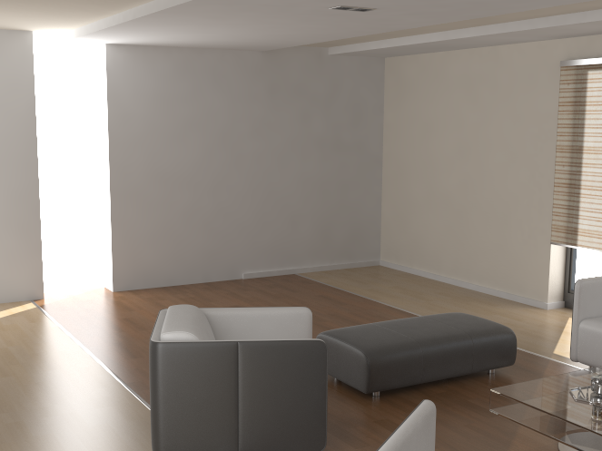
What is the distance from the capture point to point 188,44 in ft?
26.6

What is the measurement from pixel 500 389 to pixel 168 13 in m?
3.38

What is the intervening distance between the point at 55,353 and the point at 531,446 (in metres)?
3.57

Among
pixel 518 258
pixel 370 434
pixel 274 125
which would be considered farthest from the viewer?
pixel 274 125

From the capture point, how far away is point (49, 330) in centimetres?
675

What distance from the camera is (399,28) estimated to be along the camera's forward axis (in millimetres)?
6614

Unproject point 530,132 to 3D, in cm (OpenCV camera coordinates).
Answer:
(219, -88, 776)

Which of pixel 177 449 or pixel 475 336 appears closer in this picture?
pixel 177 449

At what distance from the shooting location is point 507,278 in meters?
8.14

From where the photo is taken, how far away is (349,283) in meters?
8.84

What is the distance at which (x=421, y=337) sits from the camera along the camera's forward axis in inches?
212

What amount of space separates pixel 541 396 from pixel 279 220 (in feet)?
17.0

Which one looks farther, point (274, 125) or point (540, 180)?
point (274, 125)

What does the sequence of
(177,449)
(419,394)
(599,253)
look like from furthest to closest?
(599,253)
(419,394)
(177,449)

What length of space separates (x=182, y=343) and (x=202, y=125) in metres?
4.87

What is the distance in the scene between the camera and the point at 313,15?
582cm

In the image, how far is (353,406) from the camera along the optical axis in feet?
16.4

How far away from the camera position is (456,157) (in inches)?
342

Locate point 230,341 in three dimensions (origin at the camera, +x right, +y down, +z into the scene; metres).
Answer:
(-0.36, 0.59, 4.07)

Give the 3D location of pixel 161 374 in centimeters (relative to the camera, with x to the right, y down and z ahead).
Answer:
(-71, 76, 405)

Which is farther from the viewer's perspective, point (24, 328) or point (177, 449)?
point (24, 328)

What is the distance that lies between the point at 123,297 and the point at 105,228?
0.80 m

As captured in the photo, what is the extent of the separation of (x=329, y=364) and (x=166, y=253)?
3.57 m
